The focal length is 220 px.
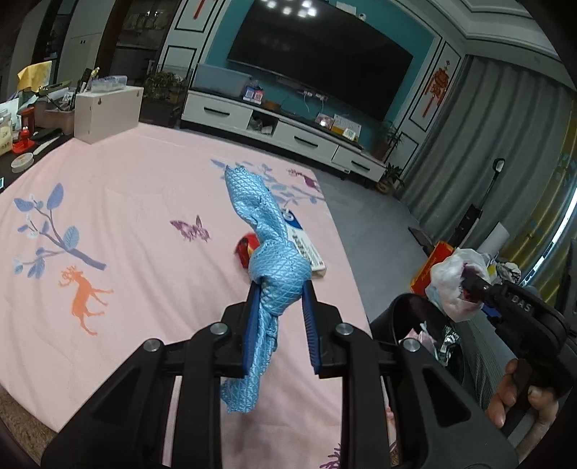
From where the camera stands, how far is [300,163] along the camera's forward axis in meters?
2.00

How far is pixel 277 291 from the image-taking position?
109 mm

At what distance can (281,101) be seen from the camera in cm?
188.4

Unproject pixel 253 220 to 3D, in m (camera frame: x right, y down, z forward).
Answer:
(-0.017, -0.007, 0.137)

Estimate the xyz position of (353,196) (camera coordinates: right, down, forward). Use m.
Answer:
(0.674, -0.332, 1.940)

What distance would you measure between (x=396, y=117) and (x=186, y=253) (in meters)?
2.60

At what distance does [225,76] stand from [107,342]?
6.663 ft

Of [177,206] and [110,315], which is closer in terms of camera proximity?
[110,315]

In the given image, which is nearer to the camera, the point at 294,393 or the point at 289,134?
the point at 294,393

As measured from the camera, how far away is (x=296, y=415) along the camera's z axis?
0.512 feet

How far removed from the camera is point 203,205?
34.5cm

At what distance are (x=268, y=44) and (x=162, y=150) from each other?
6.122ft

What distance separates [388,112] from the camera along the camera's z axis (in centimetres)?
196.8

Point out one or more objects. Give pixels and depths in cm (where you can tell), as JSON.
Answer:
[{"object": "white printed box", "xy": [307, 249]}, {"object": "bin", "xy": [404, 314], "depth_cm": 37.3}, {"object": "pink table cover", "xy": [126, 224], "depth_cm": 24.9}, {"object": "red packet", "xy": [247, 247]}, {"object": "cream box", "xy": [108, 112], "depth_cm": 35.3}, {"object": "light blue quilted cloth", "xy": [265, 231], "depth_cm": 13.1}]

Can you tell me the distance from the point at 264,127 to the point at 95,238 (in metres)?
1.88

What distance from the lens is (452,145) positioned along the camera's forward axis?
5.912 ft

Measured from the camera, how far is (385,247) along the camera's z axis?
142.9 centimetres

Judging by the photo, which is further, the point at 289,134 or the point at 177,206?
the point at 289,134
